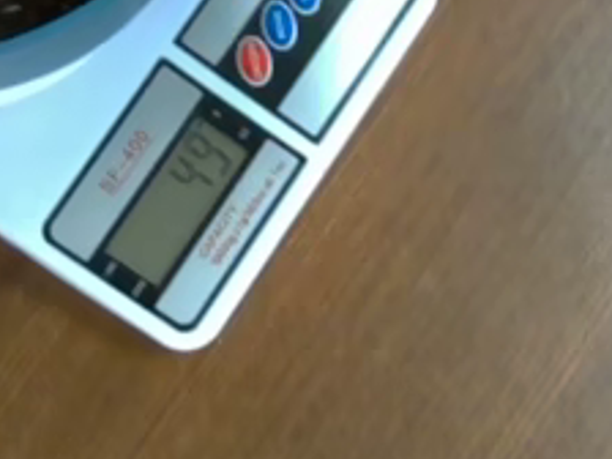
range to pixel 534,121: 31.8 cm
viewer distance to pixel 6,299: 28.2 cm
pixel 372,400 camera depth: 29.1 cm
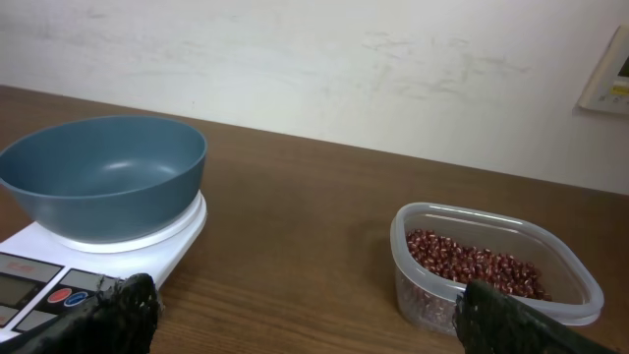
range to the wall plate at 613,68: 48.5 cm
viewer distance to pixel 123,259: 28.6 cm
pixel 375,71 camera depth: 55.6 cm
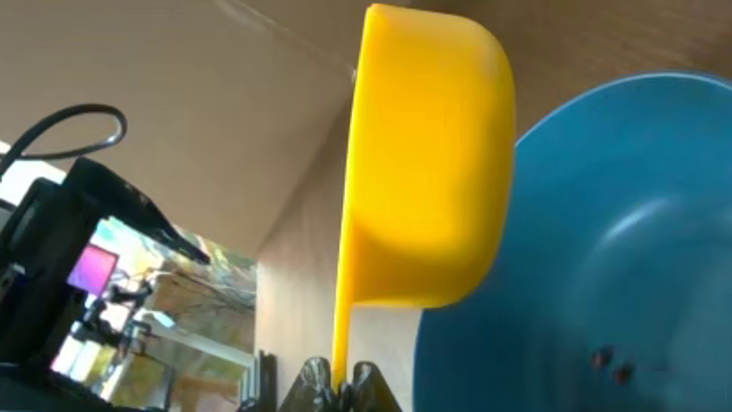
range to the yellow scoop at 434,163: 10.2 cm
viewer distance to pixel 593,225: 26.8 cm
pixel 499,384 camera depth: 26.0 cm
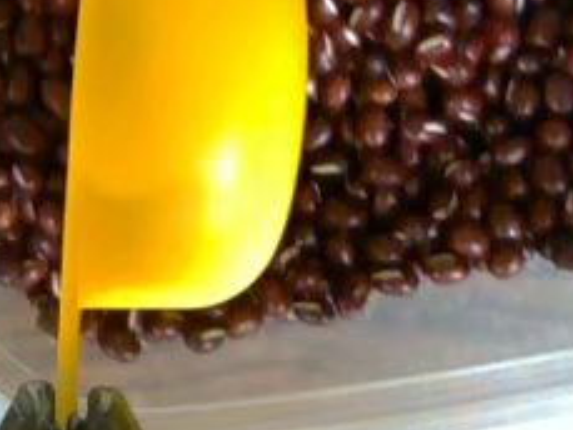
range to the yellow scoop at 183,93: 9.9 cm
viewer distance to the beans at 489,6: 15.3 cm
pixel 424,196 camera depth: 15.8 cm
